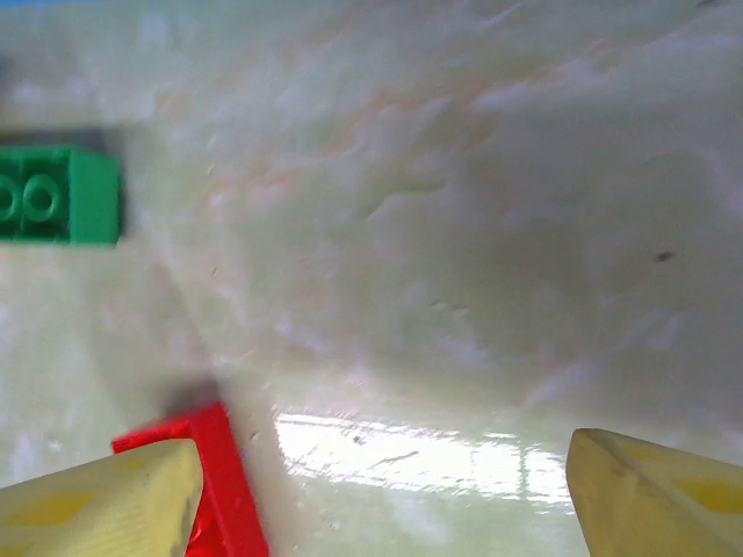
If the image were rotated 180 degrees in its own plane, which side of the green lego at pixel (60, 196) would the red lego at pixel (225, 530) be on, right or left?
1) left 2) right
1) left
In pixel coordinates, is x of the green lego at pixel (60, 196) minus x of the red lego at pixel (225, 530) positive or negative?
1) positive 2) negative
2) negative
To drag a selection box from the center of the green lego at pixel (60, 196) to the center of the red lego at pixel (225, 530) in top-origin pixel coordinates, would the y displacement be positive or negative?
1) negative 2) positive
2) positive
